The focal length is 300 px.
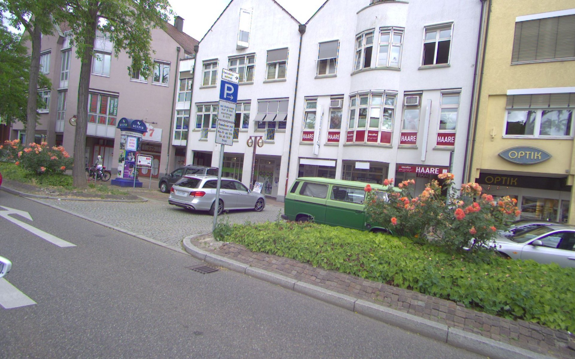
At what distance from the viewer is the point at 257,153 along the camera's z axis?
70.1 feet

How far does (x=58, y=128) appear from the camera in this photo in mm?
27665

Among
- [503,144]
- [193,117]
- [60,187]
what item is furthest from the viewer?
[193,117]

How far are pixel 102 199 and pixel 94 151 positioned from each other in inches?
901

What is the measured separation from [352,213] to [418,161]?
887 centimetres

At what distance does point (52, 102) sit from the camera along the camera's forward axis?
27.4 m

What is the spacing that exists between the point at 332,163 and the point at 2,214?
15042 mm

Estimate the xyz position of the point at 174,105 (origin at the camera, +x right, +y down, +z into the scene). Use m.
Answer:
(-10.73, -7.48, 27.83)

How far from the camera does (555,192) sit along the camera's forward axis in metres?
14.9

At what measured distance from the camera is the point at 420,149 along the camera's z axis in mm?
15871

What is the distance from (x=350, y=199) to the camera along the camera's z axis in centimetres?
1057

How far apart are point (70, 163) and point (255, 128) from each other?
11.4 meters

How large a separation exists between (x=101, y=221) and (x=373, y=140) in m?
13.7

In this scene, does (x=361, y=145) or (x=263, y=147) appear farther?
(x=263, y=147)

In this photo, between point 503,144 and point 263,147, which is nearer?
point 503,144

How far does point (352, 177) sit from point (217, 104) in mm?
15618

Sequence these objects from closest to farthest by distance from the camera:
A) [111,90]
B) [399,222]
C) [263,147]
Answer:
[399,222]
[263,147]
[111,90]

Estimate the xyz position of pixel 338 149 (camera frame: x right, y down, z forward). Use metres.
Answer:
(3.04, -2.26, 18.20)

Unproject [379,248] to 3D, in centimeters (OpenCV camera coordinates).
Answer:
(167, 109, 546)

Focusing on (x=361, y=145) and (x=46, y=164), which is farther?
(x=361, y=145)

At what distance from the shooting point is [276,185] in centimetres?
2342

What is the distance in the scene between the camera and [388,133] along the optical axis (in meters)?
16.7

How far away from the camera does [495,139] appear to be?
46.7 feet
